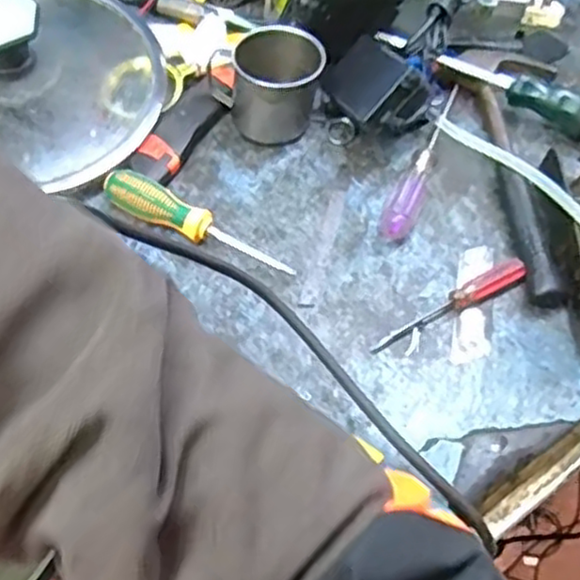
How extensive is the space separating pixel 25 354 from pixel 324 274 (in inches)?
13.80

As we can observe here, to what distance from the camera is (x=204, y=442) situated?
7.66 inches

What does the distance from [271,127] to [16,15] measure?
209 mm

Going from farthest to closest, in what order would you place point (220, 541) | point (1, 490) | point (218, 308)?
point (218, 308), point (220, 541), point (1, 490)

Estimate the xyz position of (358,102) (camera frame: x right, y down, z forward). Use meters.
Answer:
(0.046, -0.136, 0.560)

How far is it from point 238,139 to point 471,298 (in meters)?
0.23

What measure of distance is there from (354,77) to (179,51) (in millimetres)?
174

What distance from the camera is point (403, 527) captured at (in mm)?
213

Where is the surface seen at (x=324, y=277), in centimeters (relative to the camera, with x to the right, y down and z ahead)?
(2.2, -0.6, 51.1)

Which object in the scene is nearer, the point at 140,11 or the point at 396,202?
the point at 396,202

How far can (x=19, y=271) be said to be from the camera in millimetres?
173

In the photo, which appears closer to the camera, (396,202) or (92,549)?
(92,549)

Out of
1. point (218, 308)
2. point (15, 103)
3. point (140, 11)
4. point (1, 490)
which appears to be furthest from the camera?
point (140, 11)

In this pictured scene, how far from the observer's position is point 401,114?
21.79 inches

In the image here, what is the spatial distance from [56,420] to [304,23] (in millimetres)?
480

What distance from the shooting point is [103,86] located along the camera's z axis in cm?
58.6

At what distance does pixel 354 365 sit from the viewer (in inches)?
18.49

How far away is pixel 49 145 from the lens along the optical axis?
53.4 cm

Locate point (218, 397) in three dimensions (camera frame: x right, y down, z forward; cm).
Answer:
(-2.2, 3.3, 20.3)

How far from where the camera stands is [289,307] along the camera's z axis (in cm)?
49.2

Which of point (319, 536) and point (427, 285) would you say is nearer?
point (319, 536)

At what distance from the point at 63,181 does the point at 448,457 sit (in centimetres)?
34.7

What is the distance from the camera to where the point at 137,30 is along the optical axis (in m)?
0.64
